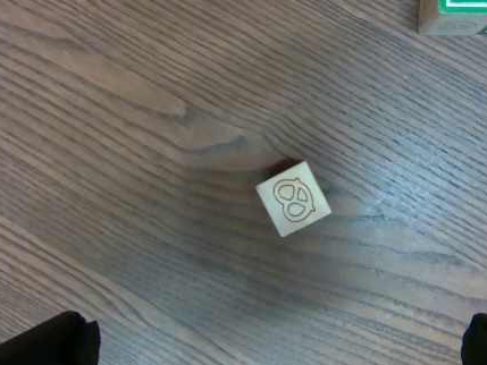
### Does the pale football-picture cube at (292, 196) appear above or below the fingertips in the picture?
Above

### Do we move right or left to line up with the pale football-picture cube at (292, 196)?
Right

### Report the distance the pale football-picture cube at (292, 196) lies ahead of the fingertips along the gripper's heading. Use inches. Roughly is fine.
~4 in

